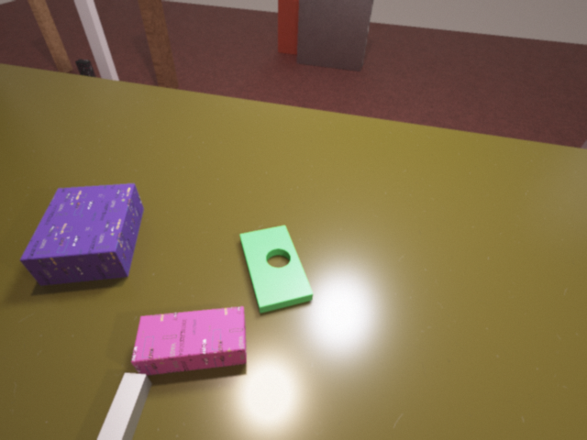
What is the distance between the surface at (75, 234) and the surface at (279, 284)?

8.5 in

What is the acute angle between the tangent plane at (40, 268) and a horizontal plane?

90 deg

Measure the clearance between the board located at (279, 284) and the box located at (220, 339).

0.7 in

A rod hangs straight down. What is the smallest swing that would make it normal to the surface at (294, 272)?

0 deg

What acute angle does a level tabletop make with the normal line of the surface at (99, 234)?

90 deg

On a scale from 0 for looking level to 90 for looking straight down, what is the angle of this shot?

44 deg

